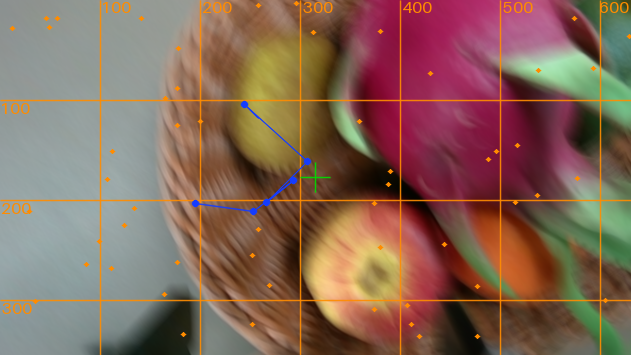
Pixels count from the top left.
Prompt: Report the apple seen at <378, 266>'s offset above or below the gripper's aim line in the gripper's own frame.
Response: 1.4 centimeters up.

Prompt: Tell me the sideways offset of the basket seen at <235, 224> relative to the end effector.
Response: 4.4 centimeters to the left.

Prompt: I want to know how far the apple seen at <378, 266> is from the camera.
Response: 18.9 centimeters.

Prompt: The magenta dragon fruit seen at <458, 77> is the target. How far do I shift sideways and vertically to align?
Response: 5.2 centimeters to the right, 9.5 centimeters up.

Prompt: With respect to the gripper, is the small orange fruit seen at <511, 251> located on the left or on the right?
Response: Right.

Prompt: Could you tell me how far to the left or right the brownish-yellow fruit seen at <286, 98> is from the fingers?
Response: 1.5 centimeters to the left.

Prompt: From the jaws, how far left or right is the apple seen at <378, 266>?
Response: 2.7 centimeters to the right.

